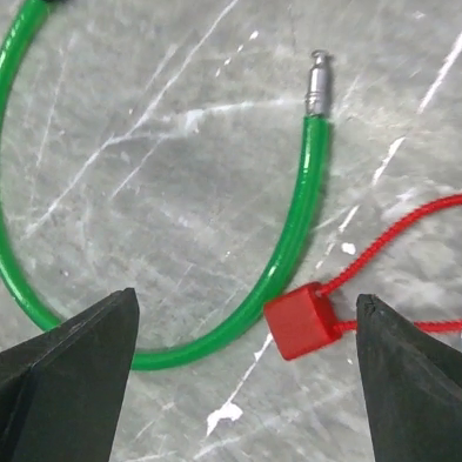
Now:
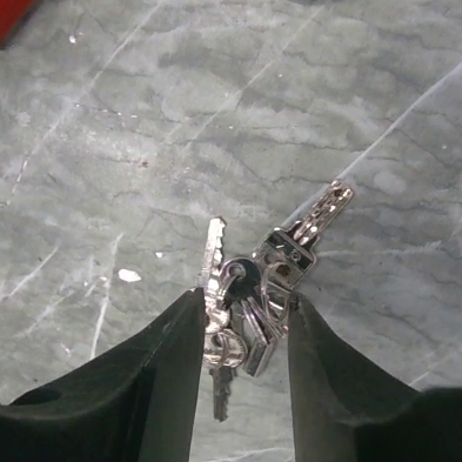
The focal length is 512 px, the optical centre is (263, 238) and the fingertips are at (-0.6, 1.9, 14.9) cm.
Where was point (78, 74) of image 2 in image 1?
[347, 379]
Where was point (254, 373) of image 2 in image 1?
out of view
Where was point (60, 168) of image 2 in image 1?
[318, 425]
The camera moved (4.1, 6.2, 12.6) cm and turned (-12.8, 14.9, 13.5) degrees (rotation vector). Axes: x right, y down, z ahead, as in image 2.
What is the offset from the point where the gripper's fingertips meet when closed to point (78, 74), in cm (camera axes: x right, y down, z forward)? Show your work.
Match in image 1: (347, 379)
Lens distortion: small
With the camera's turn undone = (347, 379) rotated by (12.8, -14.9, -13.5) degrees = (229, 254)
Parallax in y = 254 - 74 = 180 px
Pixels from centre = 254 - 238 = 16 px
Depth = (focal length * move down - pixels from centre * move ahead) / parallax = (512 * 6.2 - 16 * 12.6) / 180 = (3174.4 - 201.6) / 180 = 2972.8 / 180 = 16.5 cm
Right of the camera = (x - centre x) * depth / focal length = (78 - 263) * 16.5 / 512 = -6.0 cm
Down from the camera = (y - centre y) * depth / focal length = (74 - 238) * 16.5 / 512 = -5.3 cm
From the fingertips = (right, down, depth) - fingertips = (-6.0, -5.3, 16.5) - (-0.6, 1.9, 14.9) = (-5.4, -7.2, 1.6) cm
Between the fingers? no
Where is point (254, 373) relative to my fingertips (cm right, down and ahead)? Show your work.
Match in image 1: out of view, so can't triangulate
Depth by eye: about 19.5 cm
Right of the camera = (x - centre x) * depth / focal length = (254 - 263) * 19.5 / 512 = -0.3 cm
Down from the camera = (y - centre y) * depth / focal length = (373 - 238) * 19.5 / 512 = 5.1 cm
From the fingertips = (right, down, depth) - fingertips = (-0.3, 5.1, 19.5) - (-0.6, 1.9, 14.9) = (0.3, 3.2, 4.6) cm
Between the fingers? no
